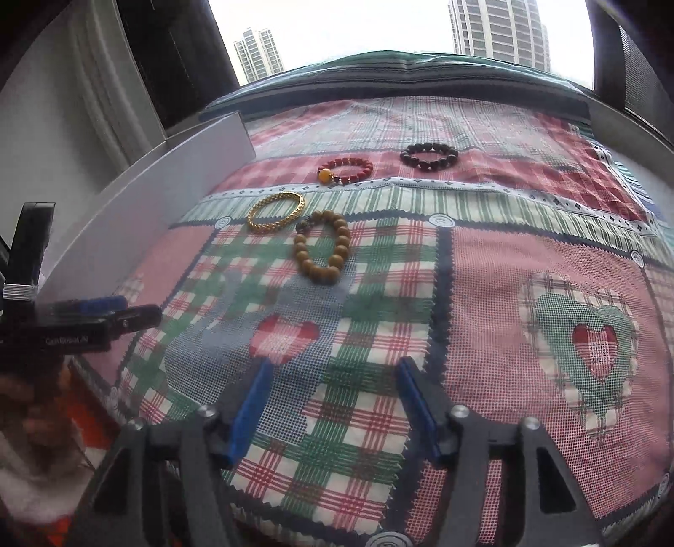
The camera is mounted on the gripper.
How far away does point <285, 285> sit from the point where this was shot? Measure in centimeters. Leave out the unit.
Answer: 19.8
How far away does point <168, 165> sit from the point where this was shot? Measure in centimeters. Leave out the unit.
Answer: 28.8
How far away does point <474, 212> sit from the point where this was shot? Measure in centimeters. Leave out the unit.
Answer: 20.4
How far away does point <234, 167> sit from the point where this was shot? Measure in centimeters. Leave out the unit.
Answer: 39.2
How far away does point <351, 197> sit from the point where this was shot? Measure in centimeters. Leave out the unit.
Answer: 25.4
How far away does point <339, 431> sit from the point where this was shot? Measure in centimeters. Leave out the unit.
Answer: 12.4
